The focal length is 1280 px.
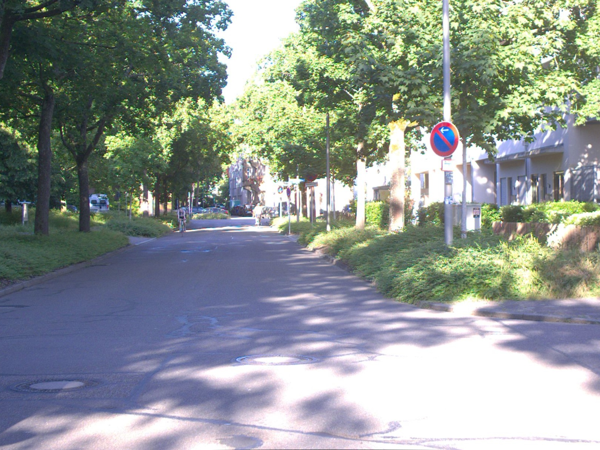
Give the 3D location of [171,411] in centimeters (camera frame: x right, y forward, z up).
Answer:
(-93, 931, -134)

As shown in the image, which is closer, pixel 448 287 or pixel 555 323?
pixel 555 323

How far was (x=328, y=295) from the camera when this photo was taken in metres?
20.5

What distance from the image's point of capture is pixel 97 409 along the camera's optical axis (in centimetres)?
941

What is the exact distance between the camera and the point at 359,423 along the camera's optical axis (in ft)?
28.9

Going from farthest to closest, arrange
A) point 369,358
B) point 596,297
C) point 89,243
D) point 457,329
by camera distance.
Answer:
point 89,243
point 596,297
point 457,329
point 369,358

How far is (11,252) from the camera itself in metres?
26.4

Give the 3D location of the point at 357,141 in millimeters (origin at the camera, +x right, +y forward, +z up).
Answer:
(2243, 50367, 3239)

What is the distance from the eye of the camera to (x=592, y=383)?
10.5m

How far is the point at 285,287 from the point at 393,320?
6.68 m

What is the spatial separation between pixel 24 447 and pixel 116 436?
0.63m

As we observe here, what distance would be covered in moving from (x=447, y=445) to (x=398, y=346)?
16.1 feet

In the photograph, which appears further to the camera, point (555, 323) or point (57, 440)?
point (555, 323)

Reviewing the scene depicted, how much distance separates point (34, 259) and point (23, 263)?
30.2 inches

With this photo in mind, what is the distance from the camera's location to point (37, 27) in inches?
1137

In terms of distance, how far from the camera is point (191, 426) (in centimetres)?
869

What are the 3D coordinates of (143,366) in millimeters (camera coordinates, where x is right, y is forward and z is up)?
(-1413, 11580, -1261)

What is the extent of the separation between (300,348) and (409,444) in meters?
4.92

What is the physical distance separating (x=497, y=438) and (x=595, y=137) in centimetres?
3911

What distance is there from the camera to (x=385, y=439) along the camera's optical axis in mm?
8284

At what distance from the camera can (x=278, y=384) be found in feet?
34.1

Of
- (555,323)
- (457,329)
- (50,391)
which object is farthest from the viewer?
(555,323)
